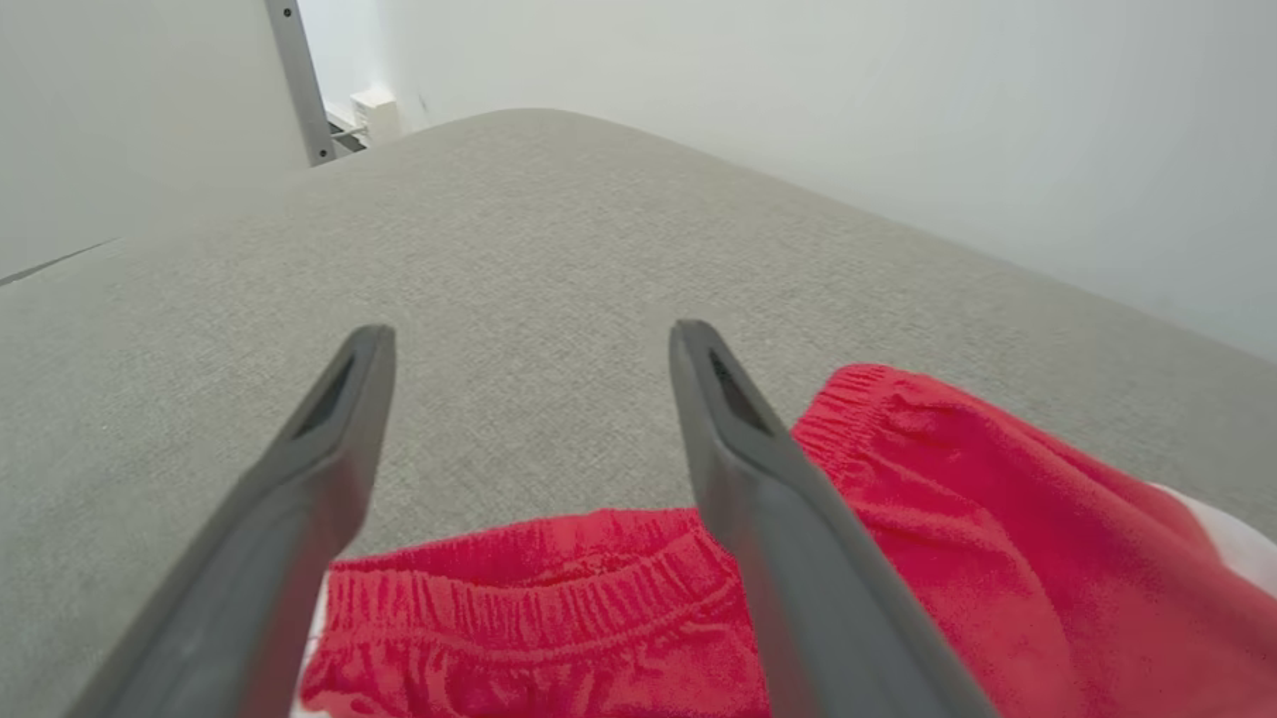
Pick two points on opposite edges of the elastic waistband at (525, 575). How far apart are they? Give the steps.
Actual span ≈ 3.5 cm
Edges: (518, 526), (538, 655)
Span in the image = √((538 - 518)² + (655 - 526)²) = 131 px
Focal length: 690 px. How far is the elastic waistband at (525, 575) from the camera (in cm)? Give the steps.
Depth = focal length · actual span / span in the image = 690 · 3.5 / 131 = 18.4 cm
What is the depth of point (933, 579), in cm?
18.2
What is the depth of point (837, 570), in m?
0.069
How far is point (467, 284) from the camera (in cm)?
34.0
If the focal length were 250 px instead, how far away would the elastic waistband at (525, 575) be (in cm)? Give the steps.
Depth = focal length · actual span / span in the image = 250 · 3.5 / 131 = 6.7 cm
